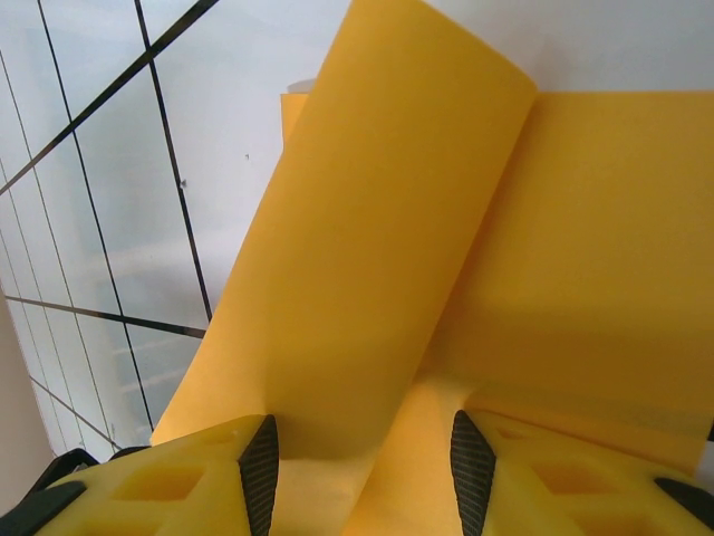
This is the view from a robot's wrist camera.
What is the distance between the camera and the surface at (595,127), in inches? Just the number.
2.5
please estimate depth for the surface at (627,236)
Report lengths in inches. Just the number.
2.5
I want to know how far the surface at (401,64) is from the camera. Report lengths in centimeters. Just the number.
7.2
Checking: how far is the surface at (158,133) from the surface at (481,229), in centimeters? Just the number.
12.7
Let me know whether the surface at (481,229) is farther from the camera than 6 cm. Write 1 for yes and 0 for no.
1
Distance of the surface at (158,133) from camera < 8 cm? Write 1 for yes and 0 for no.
0
